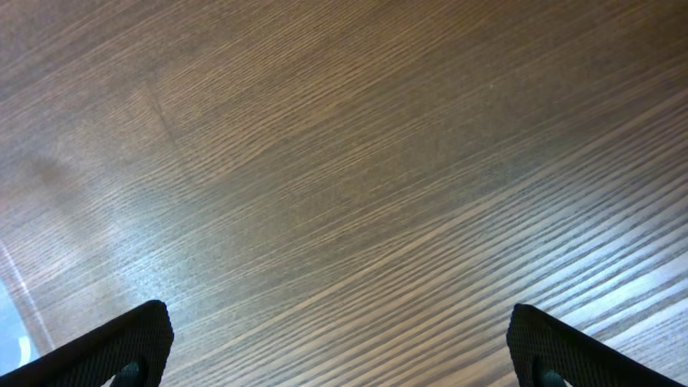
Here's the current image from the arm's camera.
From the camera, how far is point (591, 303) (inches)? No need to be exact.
11 inches

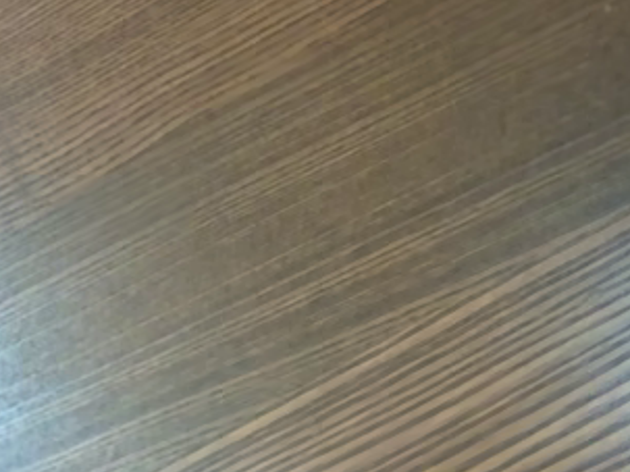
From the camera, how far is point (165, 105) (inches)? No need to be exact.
11 inches

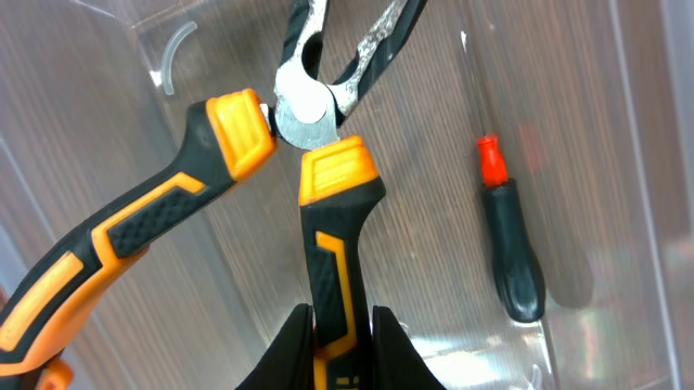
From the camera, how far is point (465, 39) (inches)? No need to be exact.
7 inches

